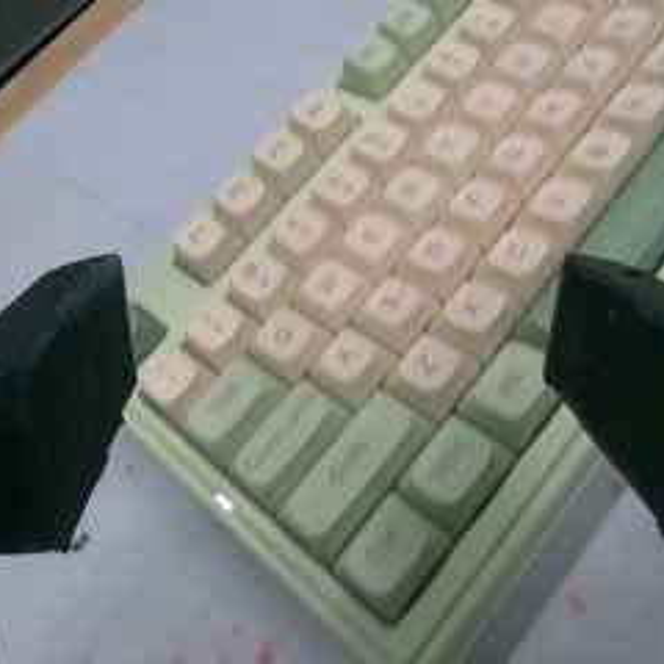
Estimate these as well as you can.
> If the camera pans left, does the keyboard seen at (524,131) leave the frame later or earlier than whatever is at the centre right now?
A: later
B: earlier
B: earlier
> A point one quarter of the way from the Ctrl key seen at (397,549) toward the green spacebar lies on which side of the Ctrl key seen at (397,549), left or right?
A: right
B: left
A: right
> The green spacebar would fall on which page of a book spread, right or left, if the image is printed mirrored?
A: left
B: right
A: left
